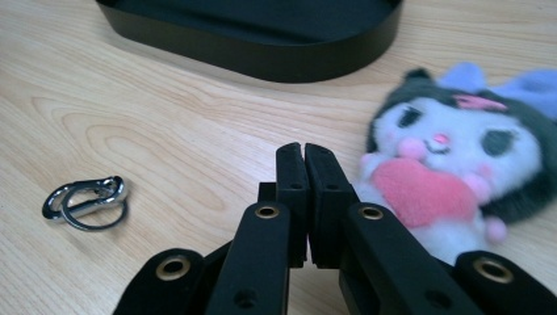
Query: Which is further into the scene, point [16, 36] or point [13, 151]? Format: JSON
Result: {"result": "point [16, 36]"}
Query: Which is further into the scene, point [230, 114] or point [168, 206]? Format: JSON
Result: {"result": "point [230, 114]"}
Query: Which is further into the scene, point [36, 142] or point [138, 76]? Format: JSON
Result: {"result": "point [138, 76]"}
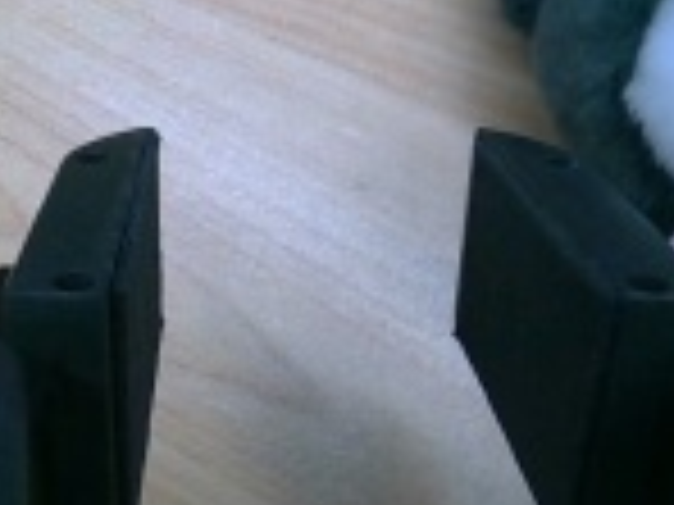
Query: Which is further into the scene, point [357, 43] or point [61, 329]? Format: JSON
Result: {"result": "point [357, 43]"}
Query: Which is further into the scene, point [193, 75] or point [626, 216]? Format: JSON
Result: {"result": "point [193, 75]"}
Query: Which is further into the scene, point [603, 388] or point [257, 448]? Format: JSON
Result: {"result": "point [257, 448]"}
